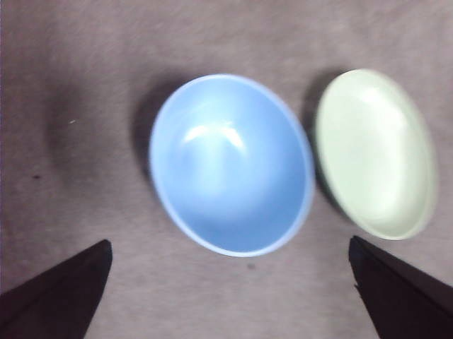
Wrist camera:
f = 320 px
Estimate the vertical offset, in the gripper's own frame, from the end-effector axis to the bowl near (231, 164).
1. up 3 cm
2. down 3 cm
2

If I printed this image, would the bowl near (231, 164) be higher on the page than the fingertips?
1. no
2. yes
2

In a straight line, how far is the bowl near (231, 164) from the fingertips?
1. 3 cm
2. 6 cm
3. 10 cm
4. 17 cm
4

